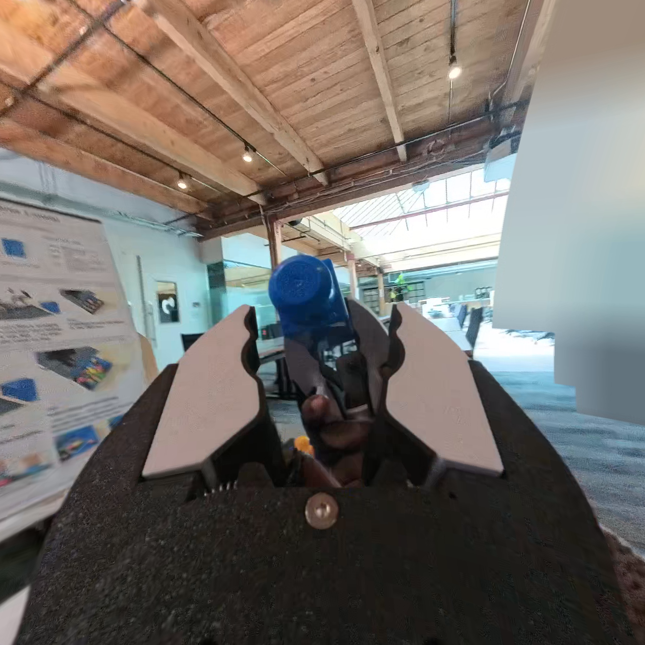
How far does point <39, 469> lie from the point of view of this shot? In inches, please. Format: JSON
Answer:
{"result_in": 13.2}
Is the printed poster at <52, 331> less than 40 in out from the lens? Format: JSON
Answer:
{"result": true}
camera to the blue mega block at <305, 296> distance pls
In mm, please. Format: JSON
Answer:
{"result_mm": 139}
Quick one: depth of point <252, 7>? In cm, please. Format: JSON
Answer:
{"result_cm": 207.2}
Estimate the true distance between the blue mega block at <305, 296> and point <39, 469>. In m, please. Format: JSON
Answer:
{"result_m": 0.440}
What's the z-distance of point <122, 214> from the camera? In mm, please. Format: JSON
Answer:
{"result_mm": 4134}
